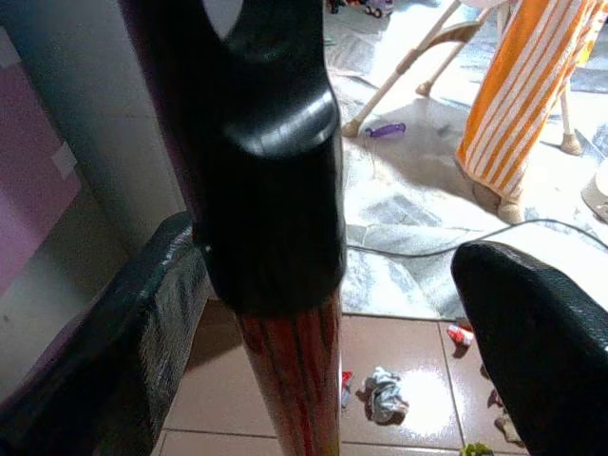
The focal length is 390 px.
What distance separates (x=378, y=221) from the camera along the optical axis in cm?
116.8

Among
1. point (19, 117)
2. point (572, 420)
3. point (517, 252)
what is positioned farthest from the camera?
point (19, 117)

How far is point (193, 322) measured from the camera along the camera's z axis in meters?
0.083

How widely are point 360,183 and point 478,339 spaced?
1219 mm

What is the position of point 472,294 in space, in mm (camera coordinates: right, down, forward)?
(40, 16, 93)

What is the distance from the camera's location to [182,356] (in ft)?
0.259

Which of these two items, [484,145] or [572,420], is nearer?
[572,420]

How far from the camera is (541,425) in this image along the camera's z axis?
68 millimetres

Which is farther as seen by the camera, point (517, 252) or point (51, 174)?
point (51, 174)

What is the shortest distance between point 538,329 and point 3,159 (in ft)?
1.725

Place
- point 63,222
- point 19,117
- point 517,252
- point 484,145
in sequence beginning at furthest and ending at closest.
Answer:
1. point 484,145
2. point 63,222
3. point 19,117
4. point 517,252

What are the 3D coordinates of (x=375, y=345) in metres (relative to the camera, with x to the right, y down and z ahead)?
(0.160, 0.273, 0.894)

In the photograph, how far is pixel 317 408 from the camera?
0.303 feet

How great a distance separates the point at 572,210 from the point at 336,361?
1.411 metres

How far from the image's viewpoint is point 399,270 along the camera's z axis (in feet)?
3.414

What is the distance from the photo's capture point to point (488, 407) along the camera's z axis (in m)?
0.806

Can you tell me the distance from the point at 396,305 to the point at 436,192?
48.0 centimetres

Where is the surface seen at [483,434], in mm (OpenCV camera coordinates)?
(354, 416, 770)

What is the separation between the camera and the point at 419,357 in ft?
2.877

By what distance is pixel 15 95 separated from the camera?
1.439 ft

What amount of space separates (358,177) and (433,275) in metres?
0.444

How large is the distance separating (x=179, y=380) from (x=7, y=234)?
469mm

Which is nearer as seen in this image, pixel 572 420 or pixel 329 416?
pixel 572 420
